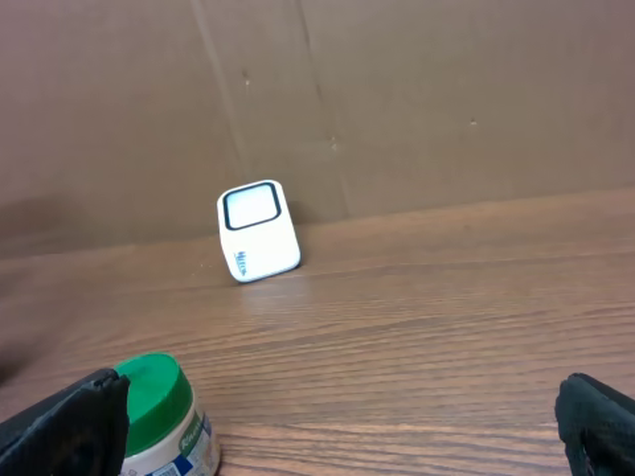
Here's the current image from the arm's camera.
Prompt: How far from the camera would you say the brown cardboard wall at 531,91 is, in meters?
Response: Approximately 0.505 m

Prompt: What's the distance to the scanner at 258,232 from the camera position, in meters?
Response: Approximately 0.530 m

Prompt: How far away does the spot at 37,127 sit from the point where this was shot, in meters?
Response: Approximately 0.742 m

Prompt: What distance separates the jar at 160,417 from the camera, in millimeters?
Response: Approximately 258 mm

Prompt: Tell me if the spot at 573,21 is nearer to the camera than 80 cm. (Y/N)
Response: Y

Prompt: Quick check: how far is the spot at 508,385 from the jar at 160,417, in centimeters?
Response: Approximately 23.5 cm

